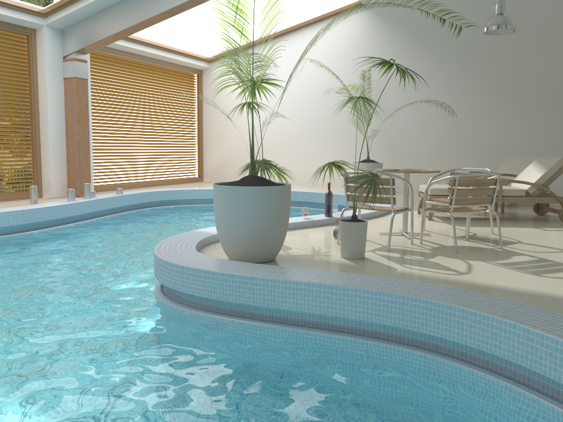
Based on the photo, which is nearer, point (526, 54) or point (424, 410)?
point (424, 410)

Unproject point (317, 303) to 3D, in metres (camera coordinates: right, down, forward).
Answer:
(0.23, 0.60, 3.44)

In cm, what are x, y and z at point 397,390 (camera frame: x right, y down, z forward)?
(58, 90, 265)

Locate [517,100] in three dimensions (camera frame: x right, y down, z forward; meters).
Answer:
(4.92, -2.30, 11.00)

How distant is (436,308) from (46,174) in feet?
27.4

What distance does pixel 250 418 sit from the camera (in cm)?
237

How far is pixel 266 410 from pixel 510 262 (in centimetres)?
291

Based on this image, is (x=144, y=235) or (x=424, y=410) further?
(x=144, y=235)

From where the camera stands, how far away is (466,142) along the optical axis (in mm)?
11496

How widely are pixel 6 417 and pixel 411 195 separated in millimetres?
3952

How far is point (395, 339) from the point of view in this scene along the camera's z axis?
10.9 ft

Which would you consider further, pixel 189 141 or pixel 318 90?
pixel 189 141

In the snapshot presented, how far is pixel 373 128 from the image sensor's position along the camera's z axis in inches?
485

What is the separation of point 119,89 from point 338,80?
5.06 metres

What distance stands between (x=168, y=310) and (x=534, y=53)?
32.6 feet

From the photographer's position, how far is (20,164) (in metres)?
9.41

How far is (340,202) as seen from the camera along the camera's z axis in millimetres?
9991

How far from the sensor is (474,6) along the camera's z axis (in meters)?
11.1

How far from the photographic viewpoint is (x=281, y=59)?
43.0 ft

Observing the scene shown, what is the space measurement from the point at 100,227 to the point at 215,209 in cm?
418

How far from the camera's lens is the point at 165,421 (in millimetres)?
2332

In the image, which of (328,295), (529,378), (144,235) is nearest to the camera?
(529,378)

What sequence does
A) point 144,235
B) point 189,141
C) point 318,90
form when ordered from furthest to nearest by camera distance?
point 189,141 → point 318,90 → point 144,235
